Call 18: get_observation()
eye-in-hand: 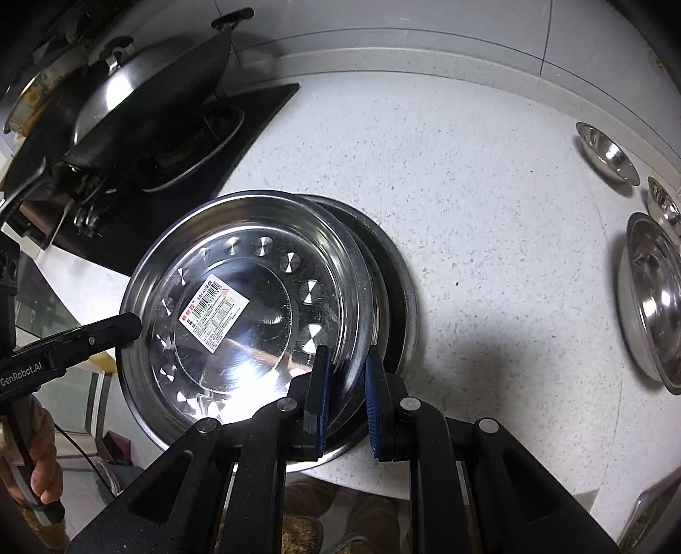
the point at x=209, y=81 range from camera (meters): 0.23
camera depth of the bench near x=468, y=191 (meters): 0.19
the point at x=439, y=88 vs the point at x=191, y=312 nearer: point at x=191, y=312
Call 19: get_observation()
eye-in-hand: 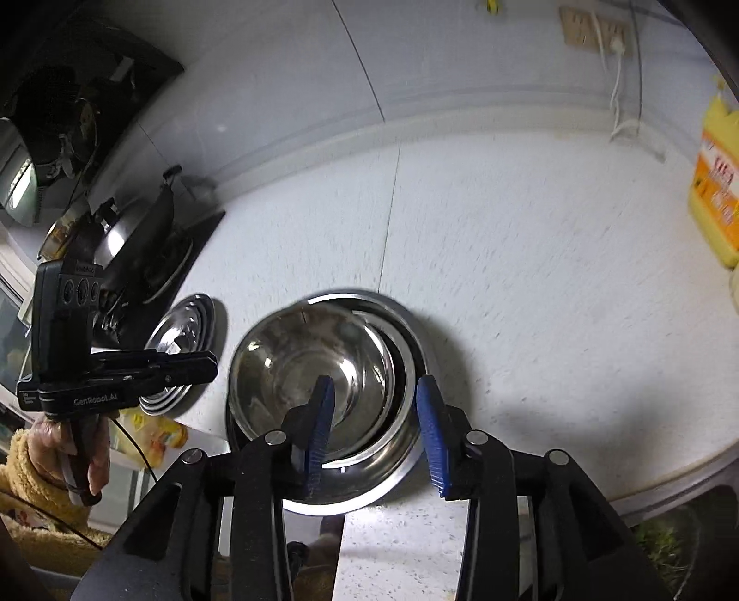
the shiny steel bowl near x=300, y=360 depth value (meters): 0.23
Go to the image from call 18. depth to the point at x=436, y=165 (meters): 0.20
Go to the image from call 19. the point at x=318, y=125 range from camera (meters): 0.47
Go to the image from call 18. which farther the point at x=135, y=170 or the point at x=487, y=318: point at x=135, y=170
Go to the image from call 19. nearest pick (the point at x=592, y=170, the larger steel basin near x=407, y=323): larger steel basin near x=407, y=323
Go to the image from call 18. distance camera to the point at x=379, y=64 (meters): 0.32
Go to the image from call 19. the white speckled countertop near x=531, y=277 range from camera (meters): 0.25
